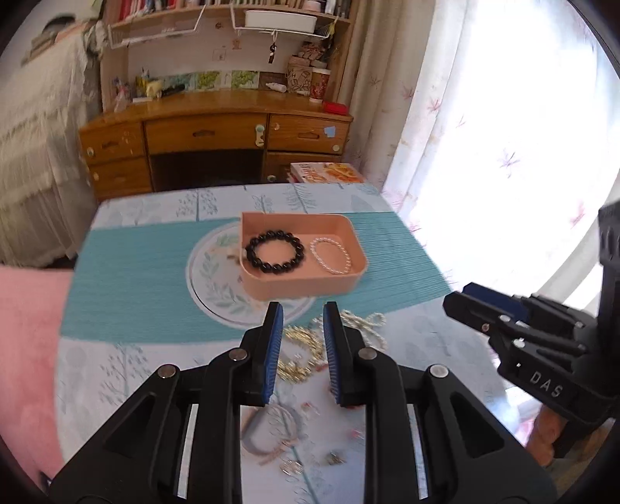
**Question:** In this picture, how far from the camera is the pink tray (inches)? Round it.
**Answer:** 12 in

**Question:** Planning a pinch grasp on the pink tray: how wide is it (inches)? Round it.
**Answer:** 7 in

